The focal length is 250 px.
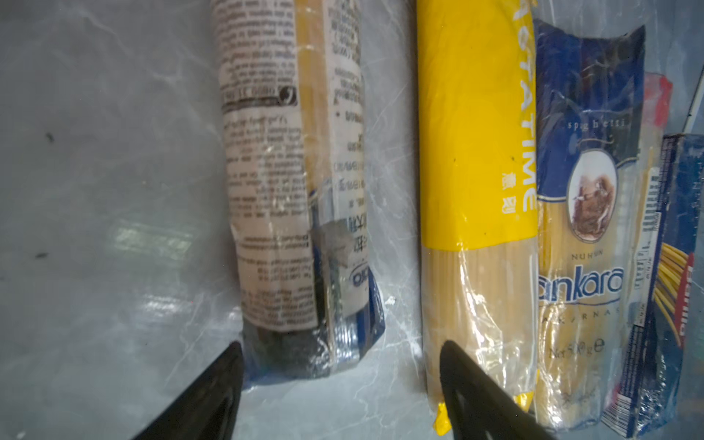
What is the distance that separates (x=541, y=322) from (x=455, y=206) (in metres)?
0.11

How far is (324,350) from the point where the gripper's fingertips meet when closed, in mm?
22

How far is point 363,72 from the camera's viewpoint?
13.6cm

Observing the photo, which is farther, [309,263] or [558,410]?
[558,410]

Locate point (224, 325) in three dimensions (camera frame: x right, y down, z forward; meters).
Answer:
(-0.062, 0.053, 0.129)

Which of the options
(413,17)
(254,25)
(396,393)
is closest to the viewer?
(254,25)

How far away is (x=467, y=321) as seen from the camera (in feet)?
0.48

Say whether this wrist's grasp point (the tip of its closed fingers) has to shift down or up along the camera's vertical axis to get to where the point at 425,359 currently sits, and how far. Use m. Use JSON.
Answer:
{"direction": "down", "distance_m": 0.044}

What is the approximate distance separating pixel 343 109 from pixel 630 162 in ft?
0.66

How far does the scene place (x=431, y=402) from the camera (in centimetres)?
17.0

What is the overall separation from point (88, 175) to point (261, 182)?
2.90 inches

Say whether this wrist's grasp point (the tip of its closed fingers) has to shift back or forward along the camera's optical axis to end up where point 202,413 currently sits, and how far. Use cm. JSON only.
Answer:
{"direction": "back", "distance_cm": 2.9}

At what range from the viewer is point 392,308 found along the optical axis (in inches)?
6.44

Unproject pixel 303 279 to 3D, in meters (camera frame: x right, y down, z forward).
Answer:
(-0.017, 0.026, 0.107)

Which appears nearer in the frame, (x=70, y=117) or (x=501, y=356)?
(x=70, y=117)

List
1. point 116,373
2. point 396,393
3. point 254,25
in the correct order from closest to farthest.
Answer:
point 254,25
point 116,373
point 396,393

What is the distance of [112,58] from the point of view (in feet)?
0.33

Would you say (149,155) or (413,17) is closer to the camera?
(149,155)

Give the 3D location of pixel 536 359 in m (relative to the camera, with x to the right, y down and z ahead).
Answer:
(0.127, 0.089, 0.162)

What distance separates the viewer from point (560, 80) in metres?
0.15

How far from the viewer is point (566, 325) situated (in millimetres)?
171

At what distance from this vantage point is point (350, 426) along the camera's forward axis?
0.16 m

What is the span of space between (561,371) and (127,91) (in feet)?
0.98

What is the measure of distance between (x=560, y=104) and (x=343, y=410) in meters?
0.23

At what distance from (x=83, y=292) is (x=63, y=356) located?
0.03 meters

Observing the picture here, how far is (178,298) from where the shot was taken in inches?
4.72

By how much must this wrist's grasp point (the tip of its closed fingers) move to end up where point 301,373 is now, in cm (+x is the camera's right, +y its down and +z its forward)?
(-1.8, 1.7, 1.8)
